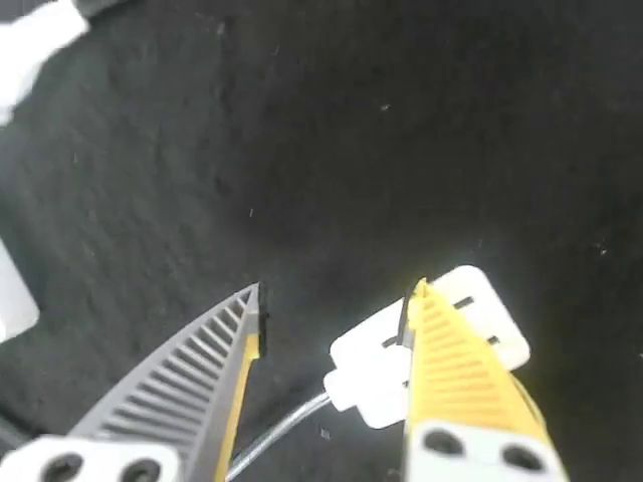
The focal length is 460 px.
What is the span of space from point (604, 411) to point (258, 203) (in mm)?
133

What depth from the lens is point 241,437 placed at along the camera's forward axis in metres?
0.157

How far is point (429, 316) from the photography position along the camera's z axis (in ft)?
0.374

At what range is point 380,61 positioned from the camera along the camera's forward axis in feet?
0.454

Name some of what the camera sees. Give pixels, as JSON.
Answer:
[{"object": "thin cable", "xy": [276, 433]}]

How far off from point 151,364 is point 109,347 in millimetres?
71

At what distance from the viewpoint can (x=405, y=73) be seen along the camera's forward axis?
0.139m

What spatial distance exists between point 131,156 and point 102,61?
0.096 feet

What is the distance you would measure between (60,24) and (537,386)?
0.189 m

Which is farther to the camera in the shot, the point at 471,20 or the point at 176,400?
the point at 471,20

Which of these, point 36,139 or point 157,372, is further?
point 36,139

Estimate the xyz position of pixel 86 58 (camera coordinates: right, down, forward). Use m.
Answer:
(-0.068, -0.054, 0.141)

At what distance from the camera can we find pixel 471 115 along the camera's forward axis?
14.0 cm

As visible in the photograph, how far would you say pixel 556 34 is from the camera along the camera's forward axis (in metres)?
0.135

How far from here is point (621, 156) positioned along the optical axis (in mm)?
139

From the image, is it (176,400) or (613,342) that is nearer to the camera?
(176,400)

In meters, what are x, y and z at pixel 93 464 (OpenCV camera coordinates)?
(-0.032, 0.034, 0.068)

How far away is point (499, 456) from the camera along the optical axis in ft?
0.238
